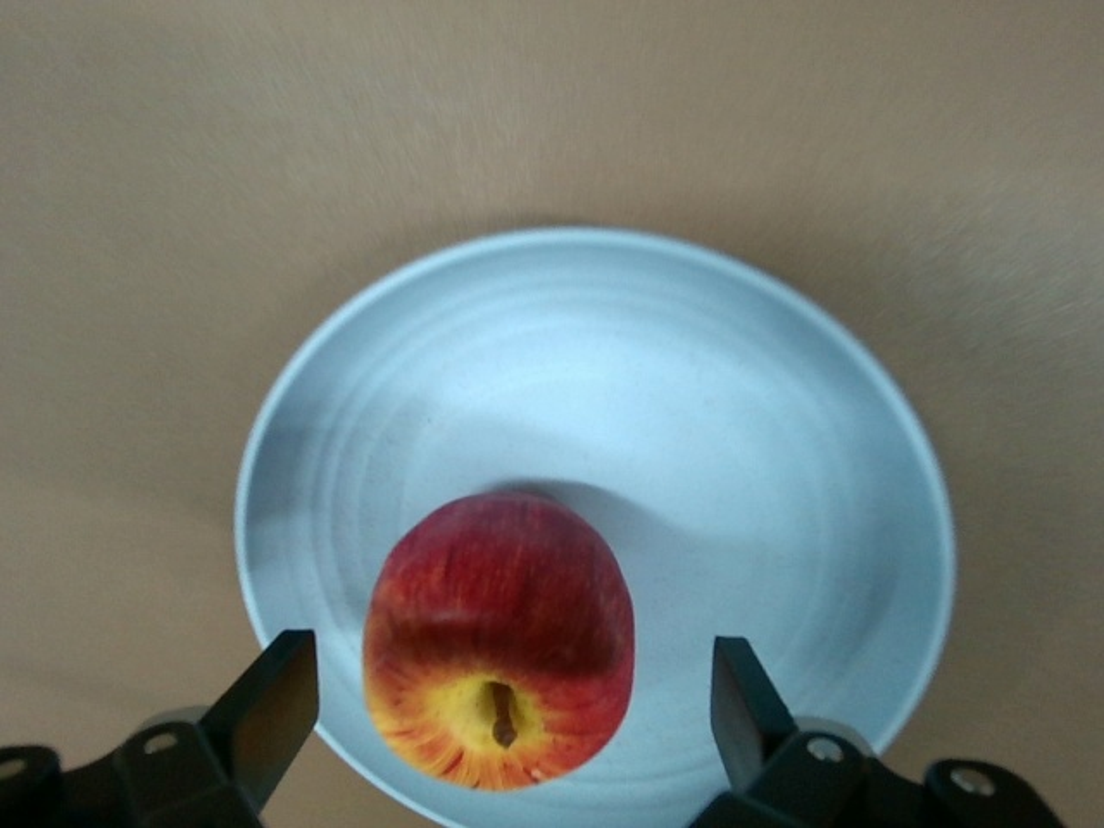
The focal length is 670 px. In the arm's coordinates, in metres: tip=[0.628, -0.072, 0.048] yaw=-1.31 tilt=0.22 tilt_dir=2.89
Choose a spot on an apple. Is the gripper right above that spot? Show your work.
Apple: pixel (501, 642)
Where the gripper would land: (515, 674)
Gap right in the picture ~ 0.000 m
Gap up in the picture ~ 0.018 m
Picture right, in the arm's axes = (cos(yaw), sin(yaw)) = (cos(-1.31), sin(-1.31)) = (0.258, -0.966)
Picture up, in the arm's axes = (-sin(yaw), cos(yaw)) = (0.966, 0.258)
Move = gap right * picture right + gap up * picture up = 0.000 * (0.258, -0.966) + 0.018 * (0.966, 0.258) = (0.017, 0.005) m
Target = tip + move = (0.628, -0.072) + (0.017, 0.005) = (0.645, -0.067) m
Distance to move = sqrt(0.017**2 + 0.005**2) = 0.018 m
Lined up (within 0.02 m)? 0.018 < 0.02, so yes
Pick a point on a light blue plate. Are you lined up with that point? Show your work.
Light blue plate: pixel (639, 378)
Where the gripper would land: (515, 674)
Gap right in the picture ~ 0.030 m
Gap up in the picture ~ 0.066 m
Picture right, in the arm's axes = (cos(yaw), sin(yaw)) = (cos(-1.31), sin(-1.31)) = (0.258, -0.966)
Picture up, in the arm's axes = (-sin(yaw), cos(yaw)) = (0.966, 0.258)
Move = gap right * picture right + gap up * picture up = 0.030 * (0.258, -0.966) + 0.066 * (0.966, 0.258) = (0.071, -0.012) m
Target = tip + move = (0.628, -0.072) + (0.071, -0.012) = (0.699, -0.084) m
Distance to move = sqrt(0.071**2 + (-0.012)**2) = 0.072 m
Lined up (within 0.02 m)? 0.072 >= 0.02, so no
